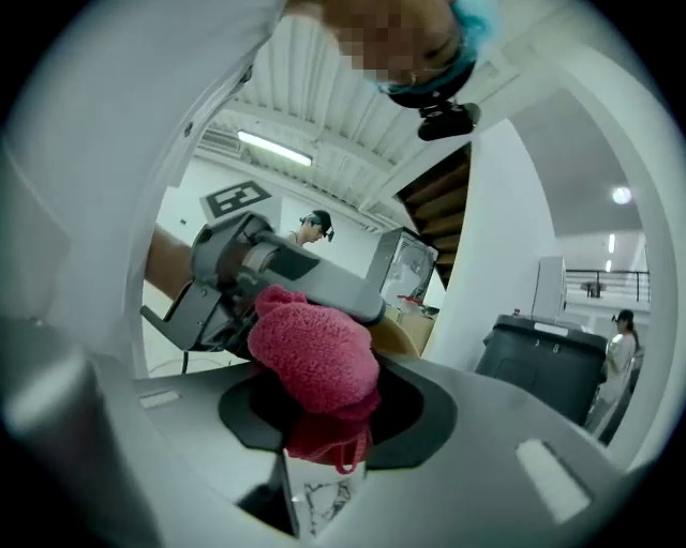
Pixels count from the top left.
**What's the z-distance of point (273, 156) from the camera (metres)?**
The depth is 2.531 m.

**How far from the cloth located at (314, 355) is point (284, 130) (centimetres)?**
287.3 cm or so.

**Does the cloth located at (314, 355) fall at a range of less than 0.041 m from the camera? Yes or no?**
No

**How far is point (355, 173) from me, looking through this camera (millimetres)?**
Around 2357 mm.

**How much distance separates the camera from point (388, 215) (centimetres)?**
Somewhere near 291.6 cm.

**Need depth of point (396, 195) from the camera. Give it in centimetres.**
Roughly 222.5 cm.

